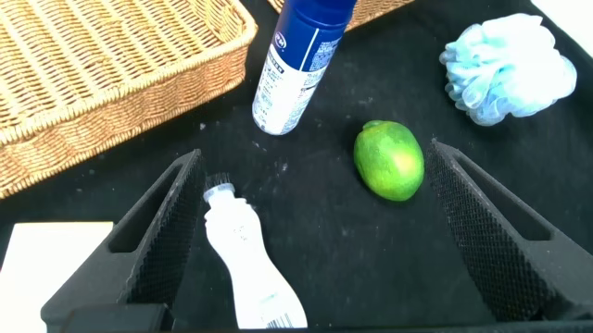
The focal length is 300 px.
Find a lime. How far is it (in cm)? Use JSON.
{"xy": [387, 152], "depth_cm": 27.5}
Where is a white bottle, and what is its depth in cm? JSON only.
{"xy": [269, 308], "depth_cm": 21.3}
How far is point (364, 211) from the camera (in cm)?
30.5
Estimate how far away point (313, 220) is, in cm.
28.7
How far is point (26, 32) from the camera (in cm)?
27.5
